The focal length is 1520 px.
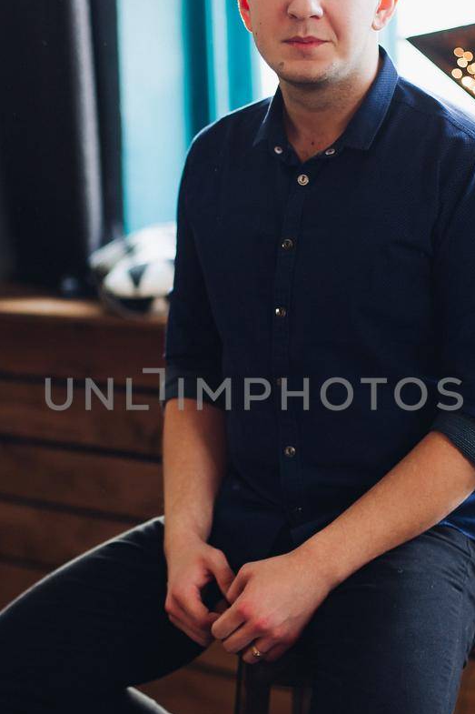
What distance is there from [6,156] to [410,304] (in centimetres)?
219

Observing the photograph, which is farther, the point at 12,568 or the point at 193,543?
the point at 12,568

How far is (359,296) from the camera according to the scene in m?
1.75

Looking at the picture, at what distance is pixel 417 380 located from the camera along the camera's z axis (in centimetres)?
176

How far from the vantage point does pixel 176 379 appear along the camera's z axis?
202 cm

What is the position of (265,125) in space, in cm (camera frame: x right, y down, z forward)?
(3, -29, 188)

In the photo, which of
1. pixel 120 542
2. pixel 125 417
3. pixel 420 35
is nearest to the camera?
pixel 120 542

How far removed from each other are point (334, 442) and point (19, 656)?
446mm

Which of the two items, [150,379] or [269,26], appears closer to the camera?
[269,26]

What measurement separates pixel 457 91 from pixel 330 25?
5.76 ft

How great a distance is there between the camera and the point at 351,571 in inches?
64.8

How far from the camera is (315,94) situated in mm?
1779

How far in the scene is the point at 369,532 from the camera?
5.42 ft

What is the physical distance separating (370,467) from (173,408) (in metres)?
0.35

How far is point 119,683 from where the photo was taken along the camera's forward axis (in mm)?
1787

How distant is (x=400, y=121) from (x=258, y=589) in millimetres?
570

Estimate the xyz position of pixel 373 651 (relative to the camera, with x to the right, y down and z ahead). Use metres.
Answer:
(0.14, 0.30, 1.54)

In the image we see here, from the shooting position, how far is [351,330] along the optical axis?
176 centimetres

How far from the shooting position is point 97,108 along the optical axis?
3578 millimetres

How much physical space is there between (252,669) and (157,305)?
1516 mm

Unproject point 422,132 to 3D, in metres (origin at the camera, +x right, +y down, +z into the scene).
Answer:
(0.21, -0.26, 1.76)

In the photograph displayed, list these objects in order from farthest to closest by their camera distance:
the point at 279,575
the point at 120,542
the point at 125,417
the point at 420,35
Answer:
the point at 125,417 > the point at 420,35 > the point at 120,542 > the point at 279,575
